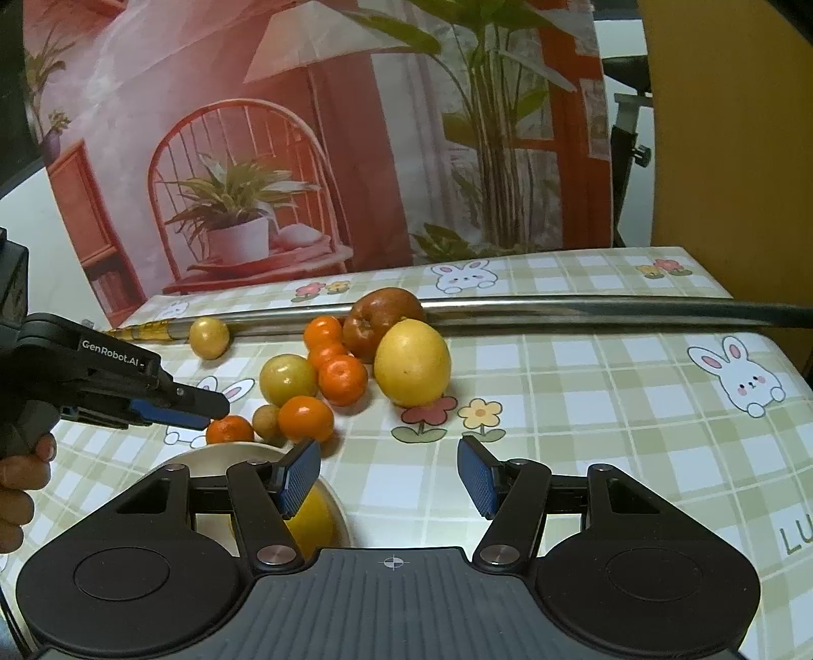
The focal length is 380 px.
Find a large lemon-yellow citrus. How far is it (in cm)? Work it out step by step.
Location: (411, 361)
Edges: (412, 319), (412, 407)
Span in pixels = 407 - 319 = 88 px
Physical span ≈ 6.2 cm
Depth = focal length × physical span / span in pixels = 380 × 6.2 / 88 = 26.8 cm
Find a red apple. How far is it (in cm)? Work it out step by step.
Location: (378, 323)
Edges: (346, 347), (411, 293)
Span in pixels = √((411 - 346)² + (347 - 293)²) = 85 px
Physical span ≈ 6.8 cm
Depth = focal length × physical span / span in pixels = 380 × 6.8 / 85 = 30.4 cm
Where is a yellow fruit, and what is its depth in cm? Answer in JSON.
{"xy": [318, 522], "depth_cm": 17.3}
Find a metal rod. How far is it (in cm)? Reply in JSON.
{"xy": [584, 307], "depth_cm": 30.1}
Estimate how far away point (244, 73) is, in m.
0.496
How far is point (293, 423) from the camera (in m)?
0.256
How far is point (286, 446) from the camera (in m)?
0.275
